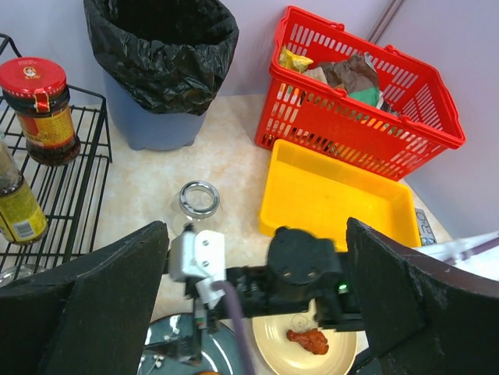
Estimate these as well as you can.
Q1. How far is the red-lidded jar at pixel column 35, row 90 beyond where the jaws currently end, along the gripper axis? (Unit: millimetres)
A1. around 210 mm

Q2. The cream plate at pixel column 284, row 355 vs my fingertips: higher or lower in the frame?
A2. lower

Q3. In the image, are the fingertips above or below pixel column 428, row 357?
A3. above

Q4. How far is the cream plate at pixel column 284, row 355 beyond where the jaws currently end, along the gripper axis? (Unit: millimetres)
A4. around 31 mm

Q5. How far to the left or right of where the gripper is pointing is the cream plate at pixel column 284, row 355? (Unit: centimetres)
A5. right 5.1 cm

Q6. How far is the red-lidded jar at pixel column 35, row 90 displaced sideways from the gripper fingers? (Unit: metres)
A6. left 0.242 m

